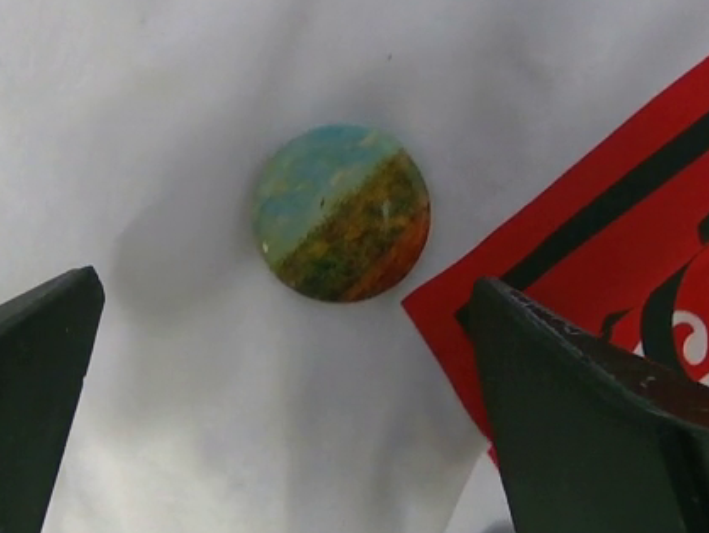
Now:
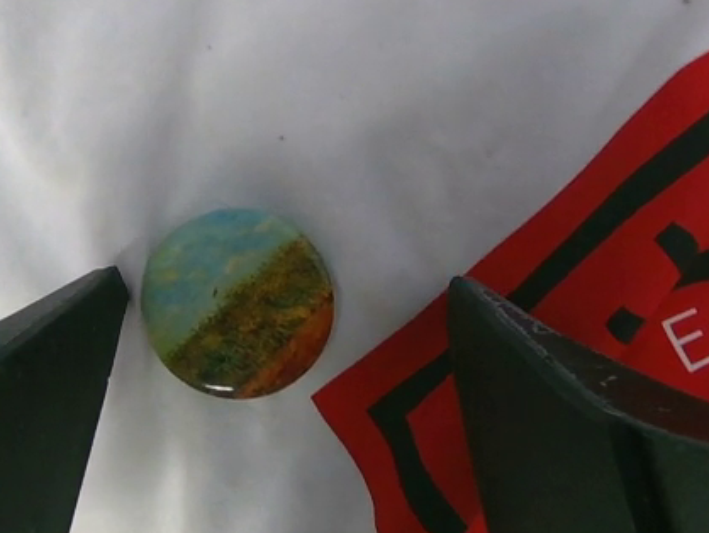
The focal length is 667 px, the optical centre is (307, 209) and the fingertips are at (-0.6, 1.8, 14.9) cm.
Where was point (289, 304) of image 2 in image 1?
[390, 213]
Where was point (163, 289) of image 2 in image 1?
[273, 200]
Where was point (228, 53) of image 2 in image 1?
out of view
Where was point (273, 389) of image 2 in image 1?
[375, 293]
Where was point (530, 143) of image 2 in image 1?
[622, 63]
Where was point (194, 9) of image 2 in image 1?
out of view
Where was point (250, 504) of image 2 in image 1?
[348, 401]
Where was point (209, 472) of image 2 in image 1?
[311, 370]
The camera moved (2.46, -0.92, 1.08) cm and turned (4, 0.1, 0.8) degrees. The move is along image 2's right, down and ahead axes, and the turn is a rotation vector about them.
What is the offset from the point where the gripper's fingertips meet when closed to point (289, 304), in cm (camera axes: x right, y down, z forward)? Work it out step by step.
In image 1: (390, 213)
Lens distortion: small
With the camera's turn undone = (390, 213) rotated by (-4, -0.1, -0.8) degrees = (389, 258)
Parallax in x = 389 - 289 = 100 px
Pixels from centre = 389 - 307 = 82 px
Depth = (focal length * move right - pixels from centre * move ahead) / parallax = (667 * 2.46 - 82 * 1.08) / 100 = (1640.82 - 88.56) / 100 = 1552.26 / 100 = 15.5 cm
Right of the camera = (x - centre x) * depth / focal length = (289 - 307) * 15.5 / 667 = -0.4 cm
Down from the camera = (y - centre y) * depth / focal length = (304 - 209) * 15.5 / 667 = 2.2 cm
From the fingertips = (right, down, depth) - fingertips = (-0.4, 2.2, 15.5) - (-0.6, 1.8, 14.9) = (0.2, 0.4, 0.6) cm
Is that point where the fingertips would close? yes
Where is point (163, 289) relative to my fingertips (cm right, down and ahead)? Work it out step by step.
In image 1: (273, 200)
Lens distortion: small
With the camera's turn undone = (273, 200) rotated by (-4, -0.1, -0.8) degrees = (272, 247)
Parallax in x = 272 - 163 = 109 px
Pixels from centre = 272 - 307 = -35 px
Depth = (focal length * move right - pixels from centre * move ahead) / parallax = (667 * 2.46 - (-35) * 1.08) / 109 = (1640.82 - (-37.8)) / 109 = 1678.62 / 109 = 15.4 cm
Right of the camera = (x - centre x) * depth / focal length = (163 - 307) * 15.4 / 667 = -3.3 cm
Down from the camera = (y - centre y) * depth / focal length = (289 - 209) * 15.4 / 667 = 1.8 cm
From the fingertips = (right, down, depth) - fingertips = (-3.3, 1.8, 15.4) - (-0.6, 1.8, 14.9) = (-2.7, 0.0, 0.5) cm
Is that point where the fingertips would close? maybe
